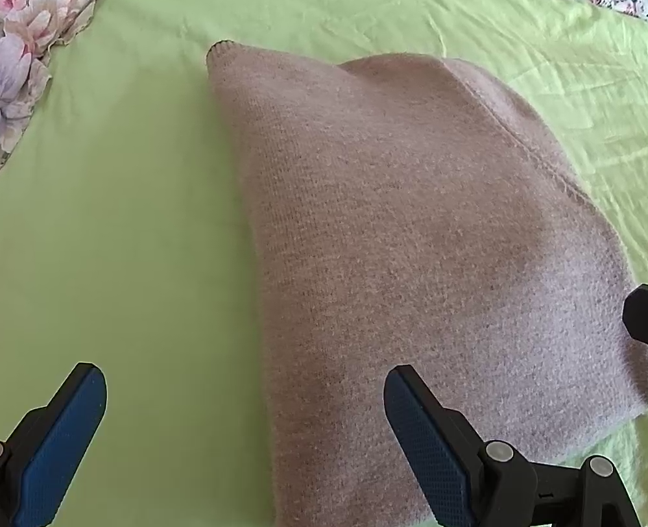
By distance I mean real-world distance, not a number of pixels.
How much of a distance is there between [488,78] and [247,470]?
1.036ft

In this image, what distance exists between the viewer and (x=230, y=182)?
10.63 inches

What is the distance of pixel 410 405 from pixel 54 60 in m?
0.480

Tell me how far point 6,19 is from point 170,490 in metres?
0.484

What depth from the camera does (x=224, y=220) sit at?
0.840 feet

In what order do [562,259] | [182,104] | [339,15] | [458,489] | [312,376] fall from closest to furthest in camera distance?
[458,489] < [312,376] < [562,259] < [182,104] < [339,15]

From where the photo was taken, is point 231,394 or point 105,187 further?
point 105,187

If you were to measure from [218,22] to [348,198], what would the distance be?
0.946ft

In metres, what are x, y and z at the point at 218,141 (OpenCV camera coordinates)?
(-0.078, -0.093, 0.286)

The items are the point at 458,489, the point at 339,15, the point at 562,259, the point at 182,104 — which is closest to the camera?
the point at 458,489

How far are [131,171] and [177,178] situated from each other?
1.65 inches

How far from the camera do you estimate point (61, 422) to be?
2.88 inches

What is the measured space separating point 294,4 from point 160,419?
402 millimetres

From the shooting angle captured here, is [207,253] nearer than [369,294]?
No

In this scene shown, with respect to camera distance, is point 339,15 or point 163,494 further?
point 339,15

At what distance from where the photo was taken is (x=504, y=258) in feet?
0.609

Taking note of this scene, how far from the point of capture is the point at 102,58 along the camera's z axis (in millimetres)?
332

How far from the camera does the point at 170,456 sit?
0.612 ft

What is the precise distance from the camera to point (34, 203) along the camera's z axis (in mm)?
262

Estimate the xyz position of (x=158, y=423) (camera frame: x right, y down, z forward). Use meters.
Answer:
(-0.088, 0.090, 0.195)

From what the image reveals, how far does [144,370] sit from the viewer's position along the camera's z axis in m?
0.209

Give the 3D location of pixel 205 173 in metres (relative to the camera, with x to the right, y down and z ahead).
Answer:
(-0.083, -0.065, 0.273)

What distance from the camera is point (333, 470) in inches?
5.99
